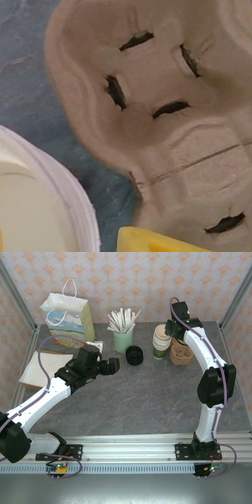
Q1. Which is nearest the camera out of the brown pulp cup carrier located at (180, 83) and the spot at (227, 205)?
A1. The spot at (227, 205)

Q2. Estimate how far from the lens the spot at (44, 132) is. I need it in inches.
A2. About 11.6 inches

Q3. The spot at (12, 98) nearer to the lens than the spot at (239, 222)? Return a boolean.
A3. False

Q4. Tell me how far into the scene the spot at (97, 193) sits, measured from the camera. I need it in inches.
A4. About 11.3 inches

Q5. I'm checking: the spot at (185, 53) further than 19 inches from the camera? Return a boolean.
A5. False

Q6. camera to the spot at (40, 131) distance pls
I need it in inches.
A6. About 11.6 inches

